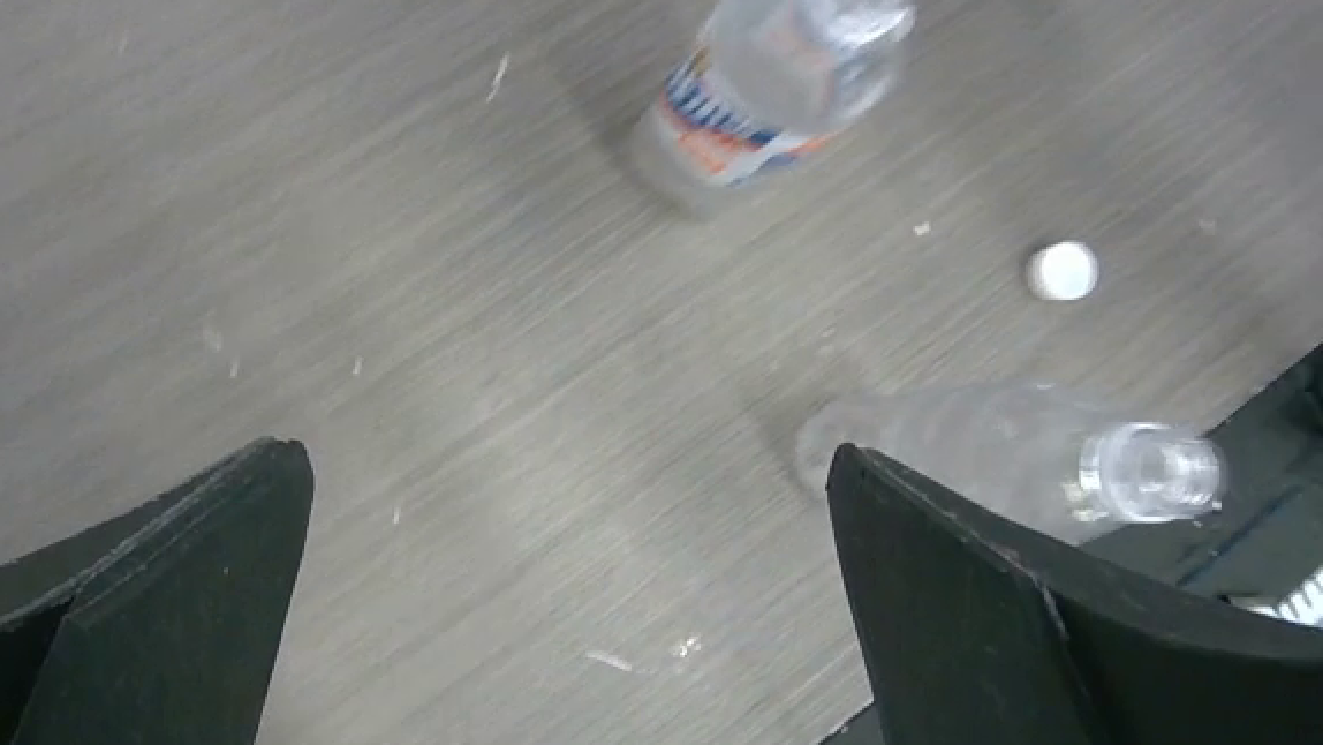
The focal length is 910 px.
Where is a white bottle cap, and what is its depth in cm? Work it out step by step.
Pixel: (1063, 268)
Edges: (1028, 281), (1095, 264)
Apparent size = sqrt((1095 - 1028)**2 + (281 - 264)**2) = 69 px
Real size ~ 3.8 cm
Depth = focal length * real size / apparent size = 910 * 3.8 / 69 = 50.1 cm
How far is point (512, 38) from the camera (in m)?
0.46
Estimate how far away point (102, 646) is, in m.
0.09
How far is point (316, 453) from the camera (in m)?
0.42
